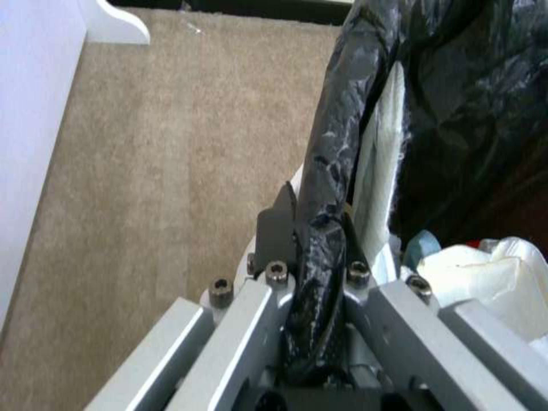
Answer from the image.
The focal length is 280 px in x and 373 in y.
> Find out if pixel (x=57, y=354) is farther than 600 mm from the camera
no
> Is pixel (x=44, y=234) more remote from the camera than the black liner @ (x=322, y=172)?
yes
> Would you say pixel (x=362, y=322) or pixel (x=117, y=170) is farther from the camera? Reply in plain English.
Of the pair pixel (x=362, y=322) and pixel (x=117, y=170), the one farther out is pixel (x=117, y=170).
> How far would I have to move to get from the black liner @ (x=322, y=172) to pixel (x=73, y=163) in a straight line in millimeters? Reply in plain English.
From the black liner @ (x=322, y=172) to pixel (x=73, y=163) it is 567 mm.
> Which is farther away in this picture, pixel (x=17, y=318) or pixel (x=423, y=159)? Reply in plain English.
Out of pixel (x=17, y=318) and pixel (x=423, y=159), the one further from the camera is pixel (x=17, y=318).
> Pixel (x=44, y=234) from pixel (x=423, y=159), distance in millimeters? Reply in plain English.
Pixel (x=423, y=159) lies at a distance from pixel (x=44, y=234) of about 552 mm.
